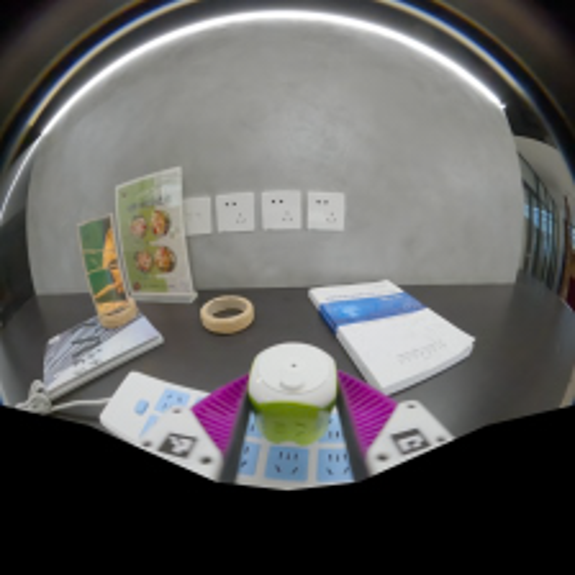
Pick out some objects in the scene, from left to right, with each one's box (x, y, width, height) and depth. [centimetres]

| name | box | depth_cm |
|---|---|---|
| wooden card stand | [95, 298, 44, 31] | 34.9 |
| white power strip | [100, 372, 108, 72] | 17.0 |
| white wall socket | [182, 198, 31, 38] | 47.6 |
| beige tape roll | [200, 295, 54, 39] | 38.2 |
| white wall socket | [216, 193, 38, 41] | 48.1 |
| white wall socket | [262, 190, 41, 41] | 48.6 |
| white and blue book | [308, 280, 167, 115] | 31.8 |
| white wall socket | [308, 193, 39, 38] | 48.9 |

